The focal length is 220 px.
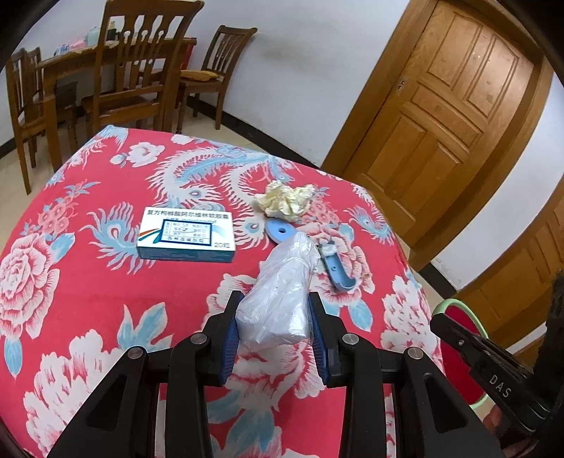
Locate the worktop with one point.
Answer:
(70, 281)

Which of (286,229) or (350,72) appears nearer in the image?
(286,229)

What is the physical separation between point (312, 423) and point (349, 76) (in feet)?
4.789

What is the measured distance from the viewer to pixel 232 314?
0.309 feet

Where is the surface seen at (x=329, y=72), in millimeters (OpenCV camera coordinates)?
(324, -1041, 1016)

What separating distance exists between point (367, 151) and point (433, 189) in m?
0.541

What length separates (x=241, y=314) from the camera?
0.098 meters

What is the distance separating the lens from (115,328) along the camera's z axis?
12.3cm

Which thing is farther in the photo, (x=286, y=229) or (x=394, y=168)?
(x=394, y=168)

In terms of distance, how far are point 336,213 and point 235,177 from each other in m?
0.159

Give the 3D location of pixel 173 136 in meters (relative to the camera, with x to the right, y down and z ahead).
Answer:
(-0.180, -0.182, 0.315)

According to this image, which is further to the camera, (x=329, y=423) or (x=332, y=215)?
(x=332, y=215)

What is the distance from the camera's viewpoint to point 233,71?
4.404 ft

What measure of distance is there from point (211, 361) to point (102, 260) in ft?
0.527

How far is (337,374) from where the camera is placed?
0.063 m

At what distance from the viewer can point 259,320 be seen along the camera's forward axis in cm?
9.6

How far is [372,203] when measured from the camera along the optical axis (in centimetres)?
39.5

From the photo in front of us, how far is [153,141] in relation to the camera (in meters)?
0.287
